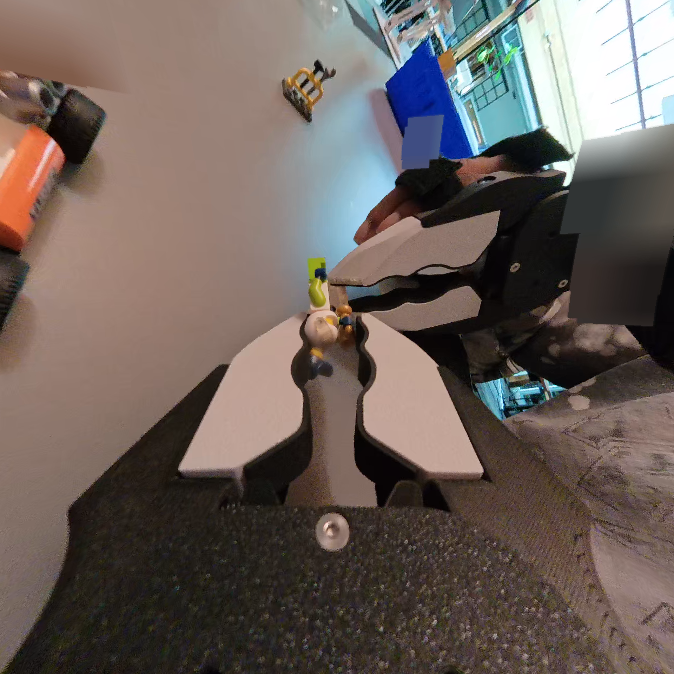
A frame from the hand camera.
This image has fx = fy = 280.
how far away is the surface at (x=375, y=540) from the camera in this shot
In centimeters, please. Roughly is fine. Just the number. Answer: 5
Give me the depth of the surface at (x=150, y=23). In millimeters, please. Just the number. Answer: 143
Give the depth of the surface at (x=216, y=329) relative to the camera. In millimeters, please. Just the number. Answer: 129
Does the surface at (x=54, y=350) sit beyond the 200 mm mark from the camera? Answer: No
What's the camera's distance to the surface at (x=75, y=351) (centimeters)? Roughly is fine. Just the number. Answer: 9
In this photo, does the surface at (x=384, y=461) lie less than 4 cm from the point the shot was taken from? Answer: No
